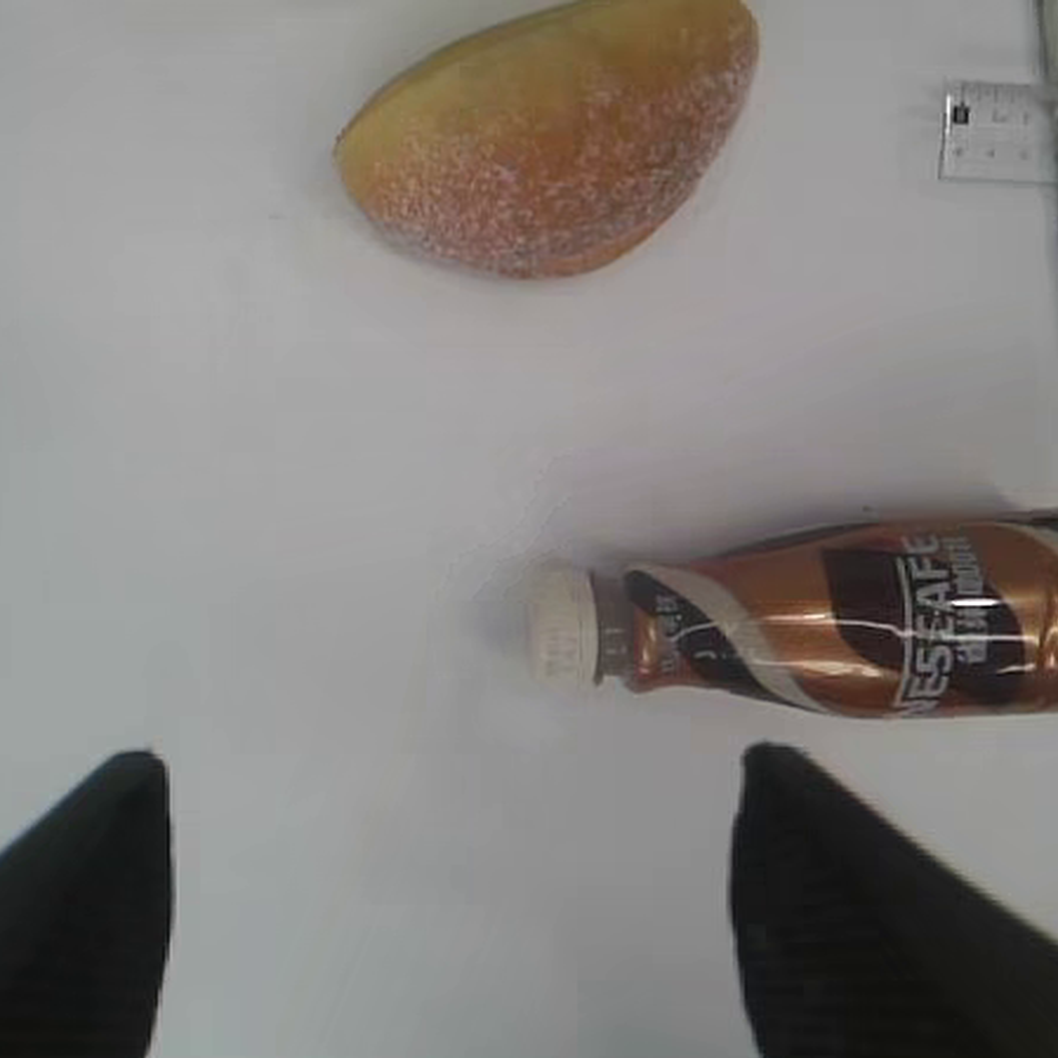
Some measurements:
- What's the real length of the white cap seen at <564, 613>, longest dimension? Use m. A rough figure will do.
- A ruler laid along the white cap seen at <564, 613> would read about 0.03 m.
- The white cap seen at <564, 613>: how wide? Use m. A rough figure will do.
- The white cap seen at <564, 613> is approximately 0.02 m in width.
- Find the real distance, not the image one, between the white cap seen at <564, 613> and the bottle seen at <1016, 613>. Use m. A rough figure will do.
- Going straight from the white cap seen at <564, 613> to the bottle seen at <1016, 613> covers 0.12 m.
